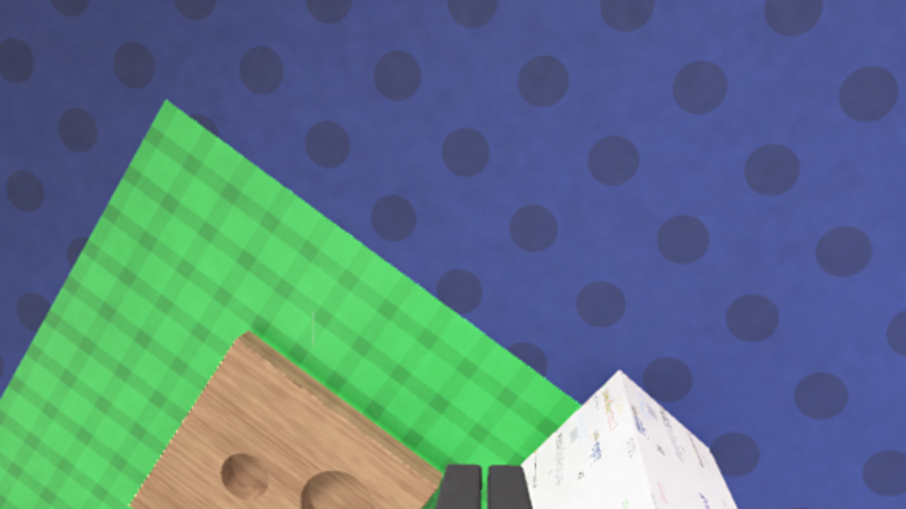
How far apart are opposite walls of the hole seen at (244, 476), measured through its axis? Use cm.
2.2 centimeters
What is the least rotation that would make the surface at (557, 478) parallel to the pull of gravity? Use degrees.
0°
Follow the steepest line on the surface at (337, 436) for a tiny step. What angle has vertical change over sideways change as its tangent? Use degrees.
0°
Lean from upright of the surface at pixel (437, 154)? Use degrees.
90°
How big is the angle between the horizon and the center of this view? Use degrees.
73°
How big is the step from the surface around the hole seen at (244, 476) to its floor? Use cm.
0.8 centimeters
